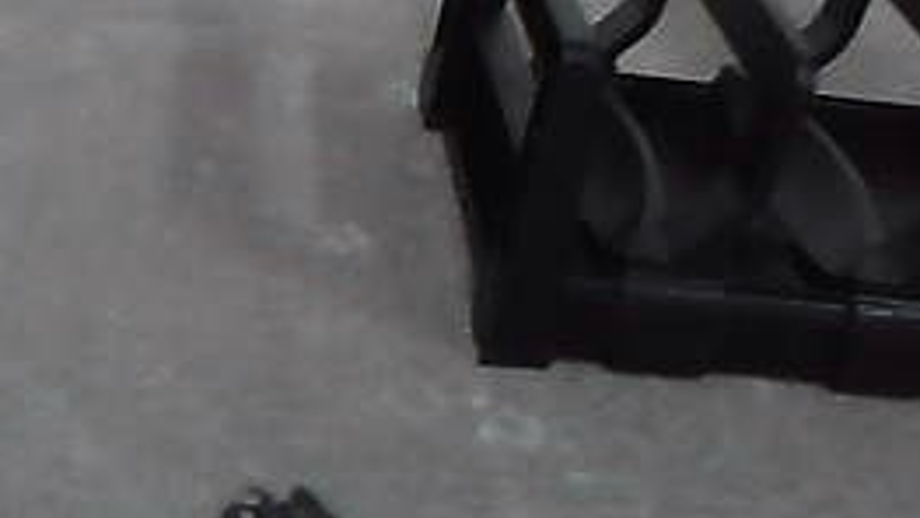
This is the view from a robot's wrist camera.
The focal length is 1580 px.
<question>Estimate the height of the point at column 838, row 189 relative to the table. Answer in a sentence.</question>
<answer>Relative to the table, the height of the point at column 838, row 189 is 2.6 centimeters.</answer>
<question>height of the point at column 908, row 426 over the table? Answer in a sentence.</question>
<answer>The point at column 908, row 426 is 0.0 centimeters above the table.</answer>
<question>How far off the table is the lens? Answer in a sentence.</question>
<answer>The lens's height over the table is 21.1 centimeters.</answer>
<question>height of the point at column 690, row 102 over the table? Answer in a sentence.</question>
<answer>The point at column 690, row 102 is 1.7 centimeters above the table.</answer>
